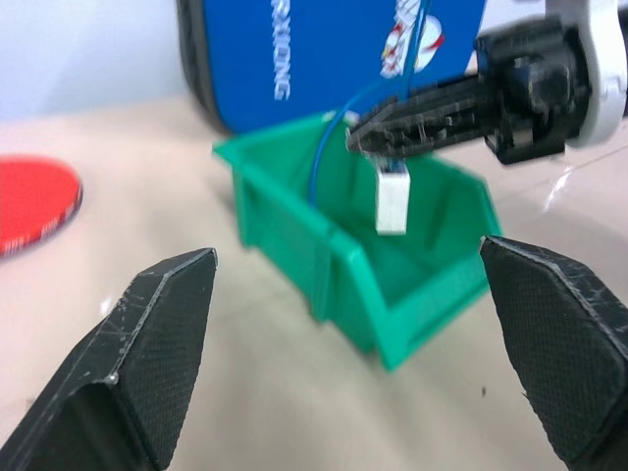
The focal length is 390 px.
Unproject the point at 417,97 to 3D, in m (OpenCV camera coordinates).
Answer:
(0.050, -0.068, 0.188)

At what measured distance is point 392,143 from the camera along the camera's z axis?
0.642ft

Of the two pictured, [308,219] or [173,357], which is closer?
[173,357]

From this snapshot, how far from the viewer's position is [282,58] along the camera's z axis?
378 millimetres

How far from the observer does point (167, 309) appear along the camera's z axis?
0.070 metres

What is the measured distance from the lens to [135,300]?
6.8 cm

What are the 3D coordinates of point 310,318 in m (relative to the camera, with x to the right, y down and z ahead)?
(-0.002, 0.052, 0.250)

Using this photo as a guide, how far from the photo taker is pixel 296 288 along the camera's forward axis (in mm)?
270

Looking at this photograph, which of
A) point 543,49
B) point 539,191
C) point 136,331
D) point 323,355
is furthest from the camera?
point 539,191

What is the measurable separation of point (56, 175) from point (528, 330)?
42.1 cm

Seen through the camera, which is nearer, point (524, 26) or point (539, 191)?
point (524, 26)

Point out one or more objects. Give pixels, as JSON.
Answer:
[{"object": "white coupler", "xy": [393, 195]}]

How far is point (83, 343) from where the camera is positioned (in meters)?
0.061

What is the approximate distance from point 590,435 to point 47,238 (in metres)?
0.360

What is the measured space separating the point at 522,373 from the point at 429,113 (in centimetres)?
13.3

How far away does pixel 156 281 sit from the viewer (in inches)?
2.88

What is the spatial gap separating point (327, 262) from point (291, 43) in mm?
266

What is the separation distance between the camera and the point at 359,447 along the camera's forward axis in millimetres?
183
